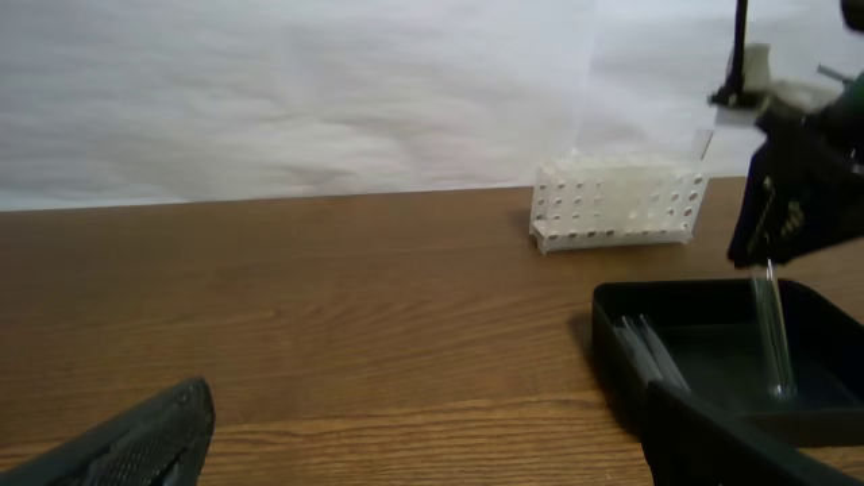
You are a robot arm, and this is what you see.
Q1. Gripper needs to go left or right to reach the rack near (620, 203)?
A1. My answer: right.

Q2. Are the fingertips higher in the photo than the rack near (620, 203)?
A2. No.

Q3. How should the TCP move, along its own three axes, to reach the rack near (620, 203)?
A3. It's 18.8 centimetres right, 9.6 centimetres down and 38.1 centimetres forward.

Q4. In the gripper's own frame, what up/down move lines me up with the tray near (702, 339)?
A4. Move 15.8 centimetres down.

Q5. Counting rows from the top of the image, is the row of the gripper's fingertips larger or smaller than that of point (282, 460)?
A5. The row number is smaller for the gripper's fingertips.

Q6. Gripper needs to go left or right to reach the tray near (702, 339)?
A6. My answer: right.

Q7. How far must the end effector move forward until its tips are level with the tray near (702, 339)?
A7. Close to 23.1 centimetres.

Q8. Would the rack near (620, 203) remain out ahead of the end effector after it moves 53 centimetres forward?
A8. No.

